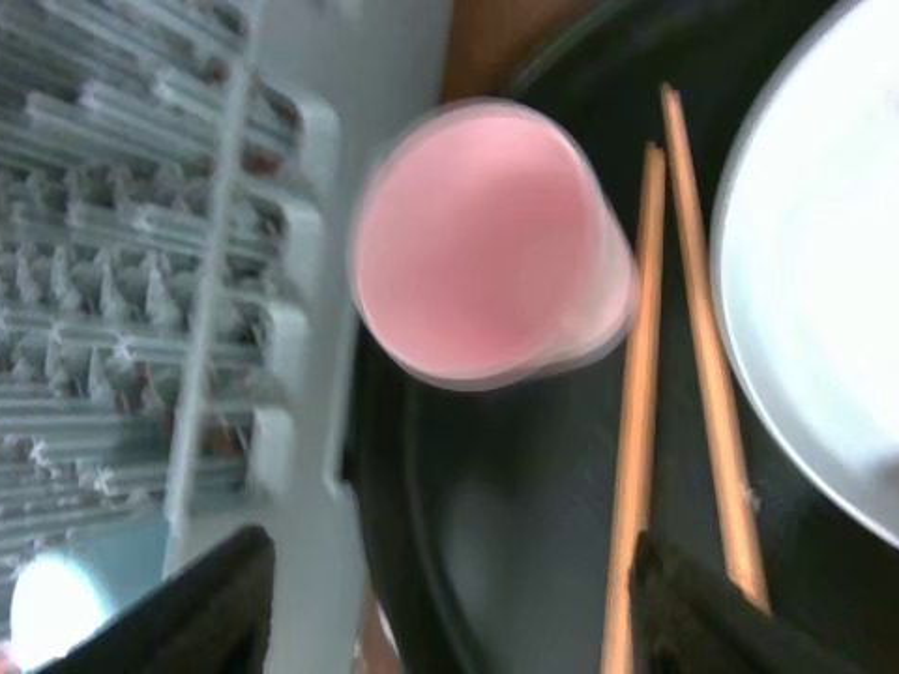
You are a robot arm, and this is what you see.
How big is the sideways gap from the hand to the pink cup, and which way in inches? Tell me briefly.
Estimate: 0.5 in to the right.
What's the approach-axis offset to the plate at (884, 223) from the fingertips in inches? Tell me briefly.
4.5 in forward.
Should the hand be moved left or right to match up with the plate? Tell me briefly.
Easy: right.
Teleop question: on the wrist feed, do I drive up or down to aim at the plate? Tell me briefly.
Up, in its own frame.
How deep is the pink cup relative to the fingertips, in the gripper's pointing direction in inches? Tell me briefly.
Around 3.6 in to go.
